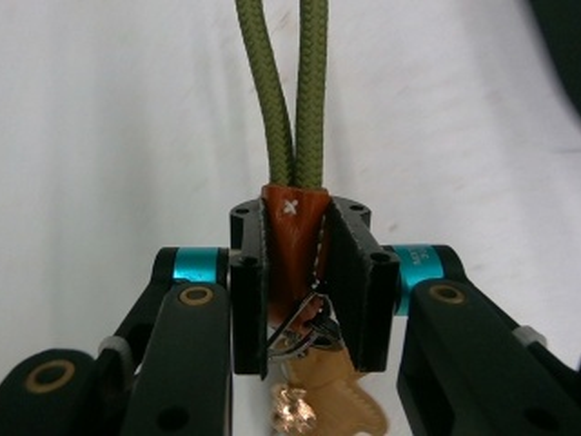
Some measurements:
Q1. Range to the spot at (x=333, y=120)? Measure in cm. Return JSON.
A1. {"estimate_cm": 18.3}

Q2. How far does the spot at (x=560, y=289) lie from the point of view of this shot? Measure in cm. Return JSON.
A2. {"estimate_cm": 17.4}

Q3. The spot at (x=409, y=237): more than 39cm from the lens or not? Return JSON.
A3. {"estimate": false}

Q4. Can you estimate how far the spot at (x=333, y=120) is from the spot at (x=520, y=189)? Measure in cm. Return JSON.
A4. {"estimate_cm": 8.8}

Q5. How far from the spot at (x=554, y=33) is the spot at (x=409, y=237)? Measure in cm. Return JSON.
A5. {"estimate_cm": 11.2}

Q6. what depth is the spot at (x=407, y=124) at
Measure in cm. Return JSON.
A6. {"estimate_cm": 18.6}

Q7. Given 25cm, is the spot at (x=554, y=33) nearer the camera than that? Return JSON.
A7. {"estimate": true}

